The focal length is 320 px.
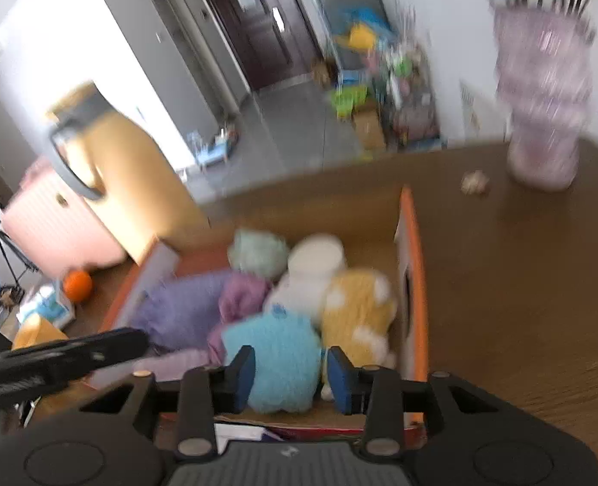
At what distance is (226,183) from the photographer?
251.3 cm

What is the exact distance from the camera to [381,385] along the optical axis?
8.4cm

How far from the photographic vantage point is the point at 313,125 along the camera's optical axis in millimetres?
2765

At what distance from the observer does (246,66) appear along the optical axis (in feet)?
13.356

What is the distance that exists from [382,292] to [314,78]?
3.923 m

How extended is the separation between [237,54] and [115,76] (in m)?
2.285

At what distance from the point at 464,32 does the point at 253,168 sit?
191.2 cm

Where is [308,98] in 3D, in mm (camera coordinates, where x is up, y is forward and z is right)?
(1667, 3416, 115)

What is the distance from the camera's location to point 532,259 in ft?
0.891

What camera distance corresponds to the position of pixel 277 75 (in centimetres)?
413.7

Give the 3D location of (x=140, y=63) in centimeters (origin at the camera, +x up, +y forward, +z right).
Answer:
(154.3, 213.9, -129.1)

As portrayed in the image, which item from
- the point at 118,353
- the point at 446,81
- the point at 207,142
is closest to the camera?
the point at 118,353

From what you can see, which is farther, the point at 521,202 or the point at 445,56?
the point at 445,56

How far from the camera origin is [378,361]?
212mm

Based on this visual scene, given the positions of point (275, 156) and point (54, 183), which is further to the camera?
point (275, 156)

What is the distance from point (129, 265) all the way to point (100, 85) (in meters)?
2.632

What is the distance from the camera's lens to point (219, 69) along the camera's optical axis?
354.4cm

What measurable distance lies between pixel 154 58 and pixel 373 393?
3146mm

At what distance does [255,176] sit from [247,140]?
2.734 ft

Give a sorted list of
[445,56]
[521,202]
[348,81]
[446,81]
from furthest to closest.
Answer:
1. [348,81]
2. [446,81]
3. [445,56]
4. [521,202]

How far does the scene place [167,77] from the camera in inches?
99.50

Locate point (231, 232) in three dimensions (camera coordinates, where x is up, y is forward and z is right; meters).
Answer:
(0.014, 0.384, -0.081)

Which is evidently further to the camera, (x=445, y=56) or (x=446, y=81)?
(x=446, y=81)
